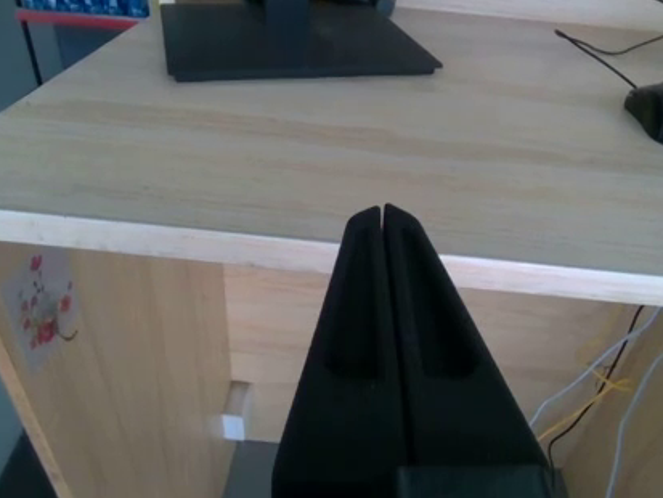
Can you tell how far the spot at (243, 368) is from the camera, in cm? 91.6 centimetres
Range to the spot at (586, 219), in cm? 26.6 centimetres
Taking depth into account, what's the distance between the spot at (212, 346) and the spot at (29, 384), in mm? 453 millimetres
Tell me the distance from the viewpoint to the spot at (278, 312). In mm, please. 839 millimetres
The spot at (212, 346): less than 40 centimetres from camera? no
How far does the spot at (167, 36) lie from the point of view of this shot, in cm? 40.9 centimetres
